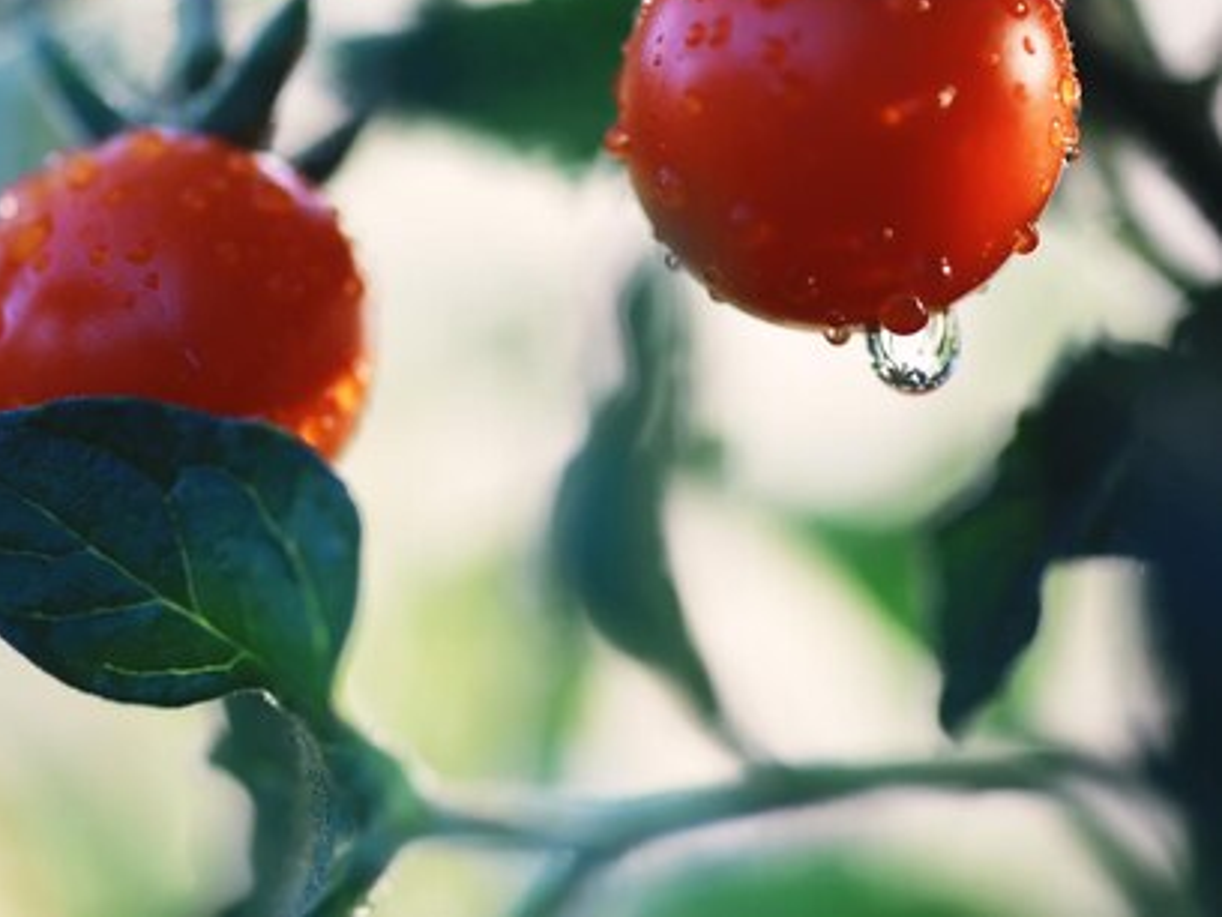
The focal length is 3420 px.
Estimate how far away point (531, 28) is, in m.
0.249
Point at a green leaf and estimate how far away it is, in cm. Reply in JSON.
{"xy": [636, 495], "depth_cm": 25.0}
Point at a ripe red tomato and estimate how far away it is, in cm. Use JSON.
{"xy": [846, 103], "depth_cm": 19.0}
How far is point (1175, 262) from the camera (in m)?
0.228
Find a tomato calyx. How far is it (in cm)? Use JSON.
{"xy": [208, 91], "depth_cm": 22.9}
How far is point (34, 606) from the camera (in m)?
0.196
